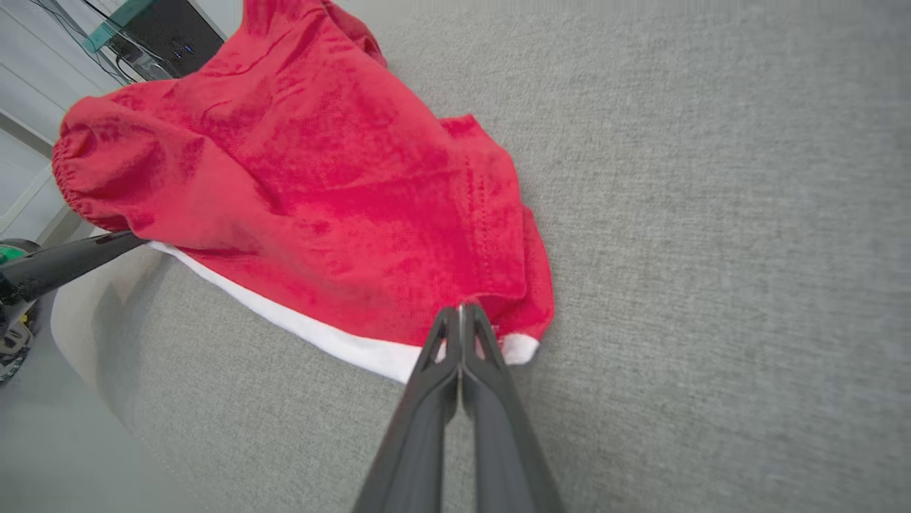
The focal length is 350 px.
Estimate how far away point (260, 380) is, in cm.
16.2
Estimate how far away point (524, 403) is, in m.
0.105
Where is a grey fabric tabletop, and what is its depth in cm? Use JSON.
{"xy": [712, 214], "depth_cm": 10.2}
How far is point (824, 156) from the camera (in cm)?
9.6
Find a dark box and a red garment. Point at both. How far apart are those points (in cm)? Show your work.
Dark box: pixel (167, 35), depth ≈ 128.3 cm
Red garment: pixel (321, 200), depth ≈ 16.5 cm
Offset in the image plane ≈ 138.6 cm
Depth offset = 128.3 − 16.5 = 111.8 cm
Total distance = √(offset in the image plane² + depth offset²) = √(138.6² + 111.8²) = 178.1 cm
